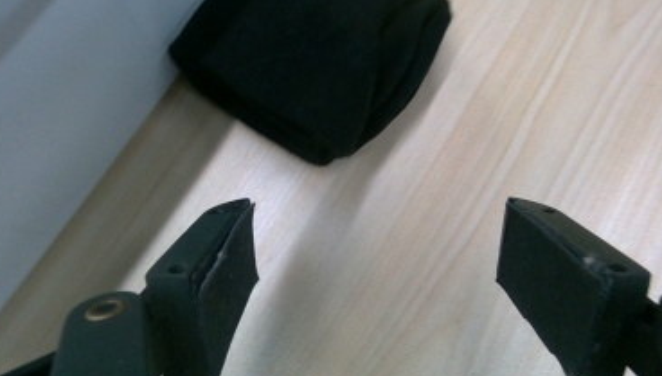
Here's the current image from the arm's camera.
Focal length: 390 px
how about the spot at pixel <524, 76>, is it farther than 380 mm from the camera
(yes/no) No
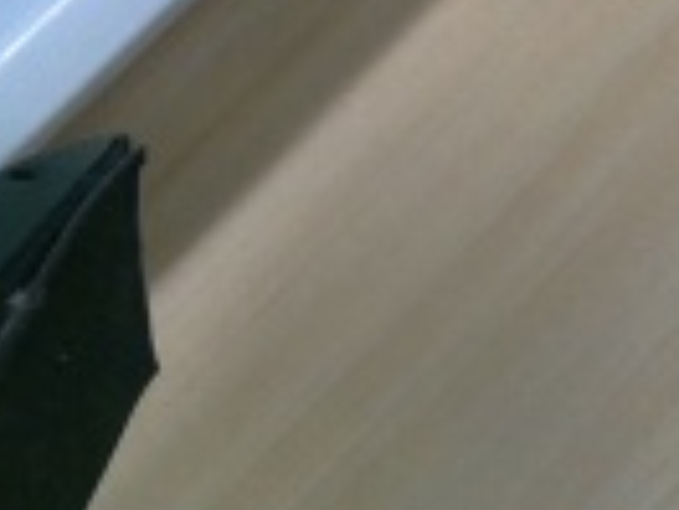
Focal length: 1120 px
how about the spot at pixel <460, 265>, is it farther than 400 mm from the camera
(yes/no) No
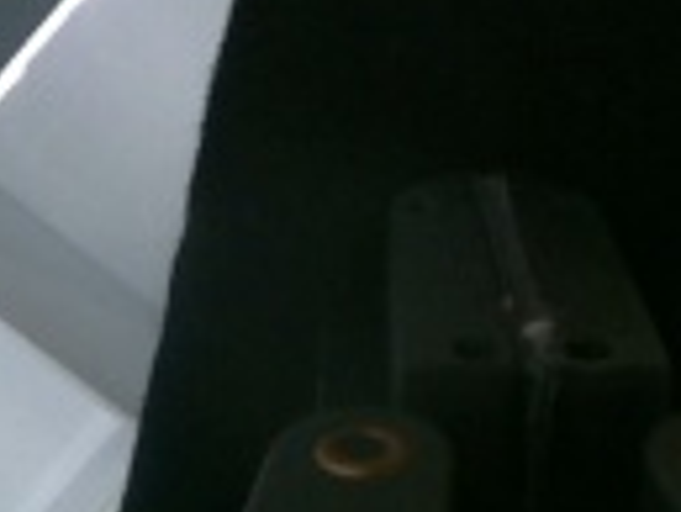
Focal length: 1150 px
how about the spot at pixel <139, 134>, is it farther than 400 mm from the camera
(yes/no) No
